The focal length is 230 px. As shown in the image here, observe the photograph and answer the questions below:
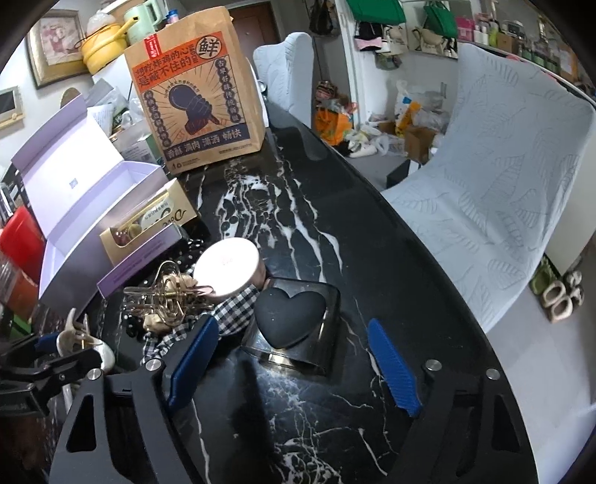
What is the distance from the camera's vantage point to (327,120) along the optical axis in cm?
168.3

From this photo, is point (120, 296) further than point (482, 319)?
No

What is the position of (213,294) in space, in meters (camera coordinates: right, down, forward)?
(-0.050, 0.025, 0.136)

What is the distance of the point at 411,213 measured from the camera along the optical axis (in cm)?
54.0

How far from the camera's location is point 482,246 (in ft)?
1.362

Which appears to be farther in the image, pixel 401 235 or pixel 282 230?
pixel 282 230

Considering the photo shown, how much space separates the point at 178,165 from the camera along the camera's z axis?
0.307m

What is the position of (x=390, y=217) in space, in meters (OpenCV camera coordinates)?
(0.082, -0.031, 0.180)

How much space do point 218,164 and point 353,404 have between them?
13.03 inches

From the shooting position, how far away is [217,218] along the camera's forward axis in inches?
8.78

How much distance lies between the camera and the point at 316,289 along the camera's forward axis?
115mm

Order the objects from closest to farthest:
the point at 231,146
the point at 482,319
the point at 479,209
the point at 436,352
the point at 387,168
1. the point at 436,352
2. the point at 231,146
3. the point at 482,319
4. the point at 479,209
5. the point at 387,168

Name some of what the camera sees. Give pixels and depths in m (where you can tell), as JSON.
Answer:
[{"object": "black heart-shaped case", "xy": [291, 317], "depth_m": 0.105}, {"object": "covered chair", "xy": [522, 179]}]

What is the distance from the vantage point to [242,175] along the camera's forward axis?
0.272m

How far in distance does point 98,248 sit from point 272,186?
0.694ft

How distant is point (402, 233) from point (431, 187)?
1.714 feet

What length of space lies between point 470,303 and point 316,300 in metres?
0.448

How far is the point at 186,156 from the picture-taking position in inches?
11.78
